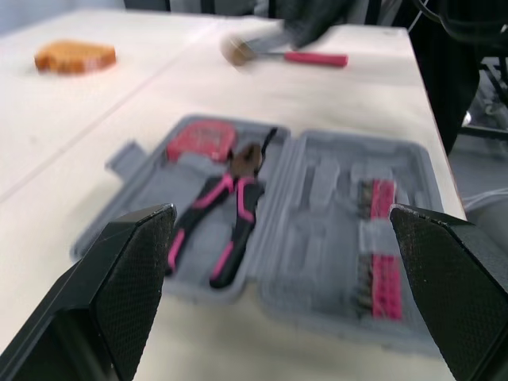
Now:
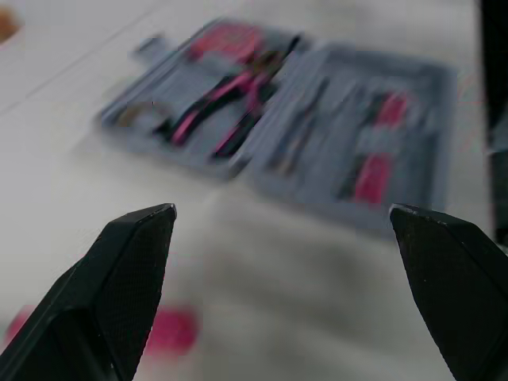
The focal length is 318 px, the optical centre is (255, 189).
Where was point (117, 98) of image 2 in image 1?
[95, 220]
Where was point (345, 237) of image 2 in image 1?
[373, 360]
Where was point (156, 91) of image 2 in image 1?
[136, 204]
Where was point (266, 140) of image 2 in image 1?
[266, 252]
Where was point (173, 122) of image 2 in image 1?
hidden
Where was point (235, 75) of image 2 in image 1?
[218, 177]
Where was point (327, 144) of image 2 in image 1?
[328, 246]
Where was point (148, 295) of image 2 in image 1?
on the gripper
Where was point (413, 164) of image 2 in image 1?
hidden
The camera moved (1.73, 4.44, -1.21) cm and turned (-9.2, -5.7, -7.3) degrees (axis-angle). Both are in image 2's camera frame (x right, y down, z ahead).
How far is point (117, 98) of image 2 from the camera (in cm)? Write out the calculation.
In image 1: (95, 220)
Lens distortion: small
Without the rotation = (95, 220) rotated by (9.2, 5.7, 7.3) degrees = (133, 151)
Parallax in y = 151 - 98 = 53 px
Pixels from centre = 151 - 189 = -38 px
Depth = (focal length × move down - pixels from centre × move ahead) / parallax = (318 × 4.44 - (-38) × (-1.21)) / 53 = (1411.92 - 45.98) / 53 = 1365.94 / 53 = 25.8 cm
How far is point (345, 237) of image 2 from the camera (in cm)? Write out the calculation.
In image 1: (373, 360)
Lens distortion: small
Without the rotation = (373, 360) rotated by (9.2, 5.7, 7.3) degrees = (381, 319)
Parallax in y = 319 - 237 = 82 px
Pixels from centre = 319 - 189 = 130 px
Depth = (focal length × move down - pixels from centre × move ahead) / parallax = (318 × 4.44 - 130 × (-1.21)) / 82 = (1411.92 - (-157.3)) / 82 = 1569.22 / 82 = 19.1 cm
